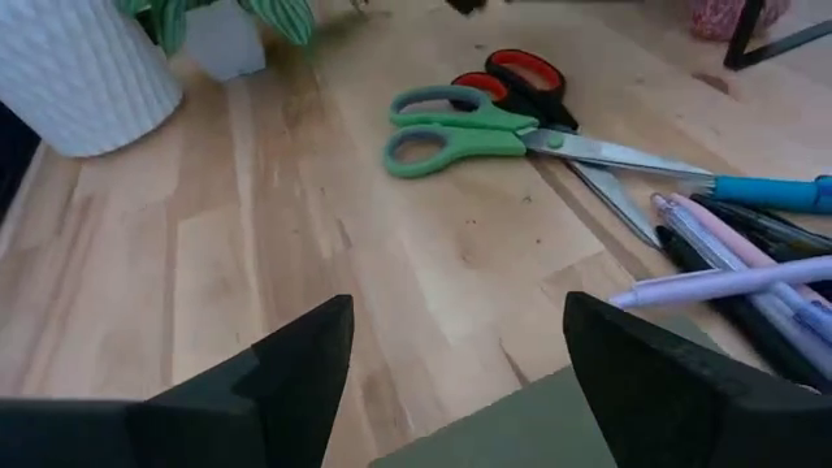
Should the operator aim the camera further right or left to frame the white ribbed cup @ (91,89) in the middle? Left.
Pushing the white ribbed cup from its right side in the image, would it travel toward the middle or the edge of the photo? The edge.
Which way, left or right, should the view swing so the shot moves off the scissors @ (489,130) and onto the plant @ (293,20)? Left.
If the scissors shifted slightly right in the frame, would the horizontal distance between the scissors and the plant shrink? No.
